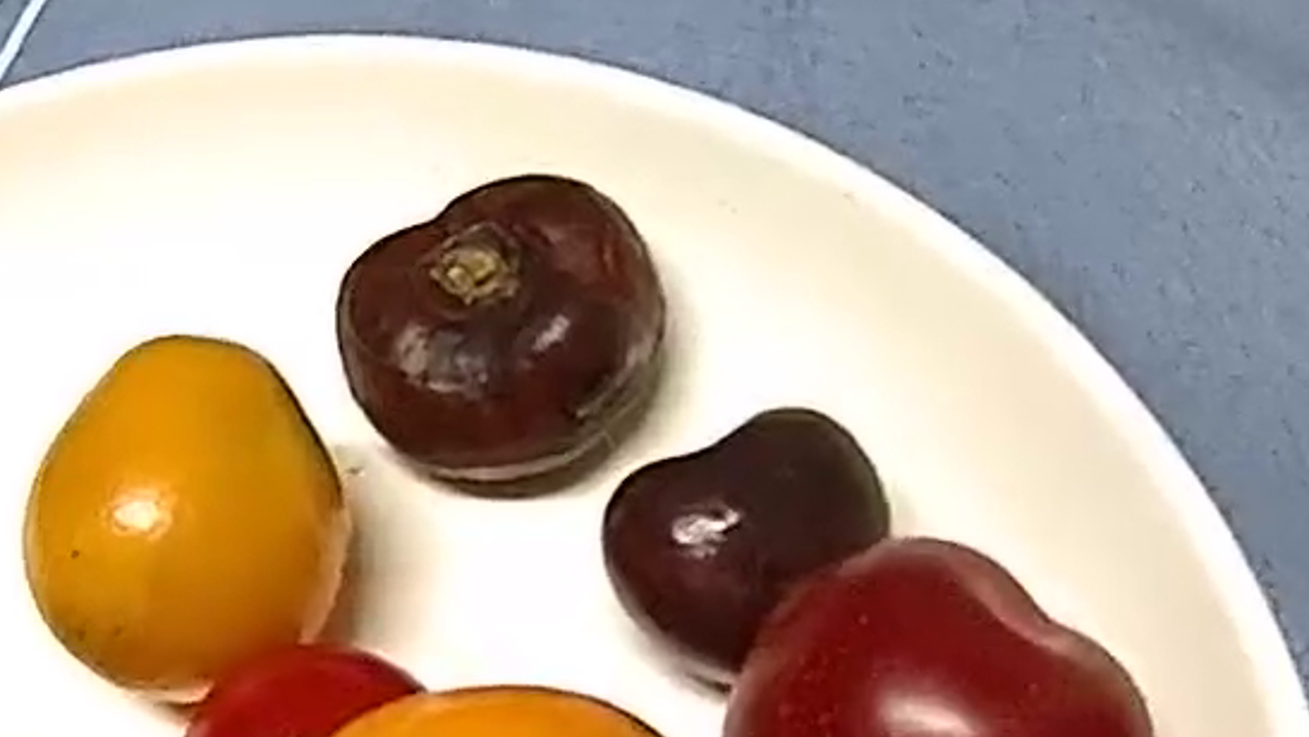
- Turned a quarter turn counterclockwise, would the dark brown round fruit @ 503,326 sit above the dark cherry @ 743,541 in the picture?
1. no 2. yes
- 1.
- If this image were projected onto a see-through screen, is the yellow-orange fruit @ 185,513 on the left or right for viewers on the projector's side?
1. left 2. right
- 1.
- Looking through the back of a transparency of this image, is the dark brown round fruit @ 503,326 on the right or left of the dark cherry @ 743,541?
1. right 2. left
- 1.
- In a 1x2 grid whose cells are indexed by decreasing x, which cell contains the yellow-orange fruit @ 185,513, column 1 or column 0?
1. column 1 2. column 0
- 1.
